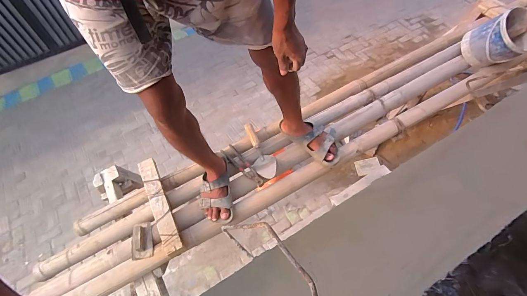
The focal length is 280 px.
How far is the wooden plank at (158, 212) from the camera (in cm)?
96.0
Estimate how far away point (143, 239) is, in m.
0.904
